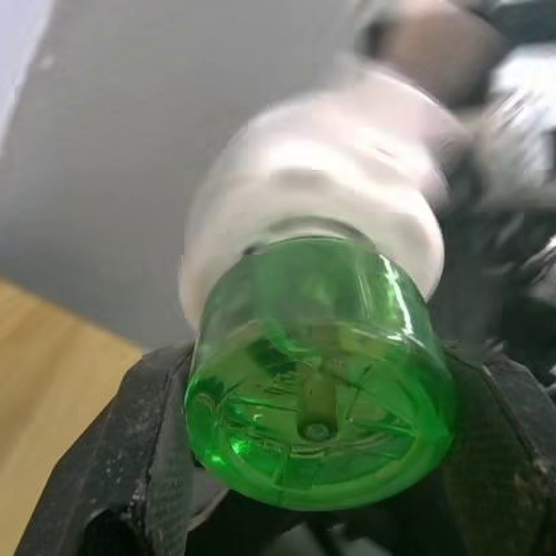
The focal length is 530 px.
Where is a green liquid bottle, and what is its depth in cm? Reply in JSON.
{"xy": [320, 404], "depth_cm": 8.2}
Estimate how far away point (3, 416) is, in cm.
35.4
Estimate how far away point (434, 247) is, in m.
0.114
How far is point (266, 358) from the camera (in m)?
0.078
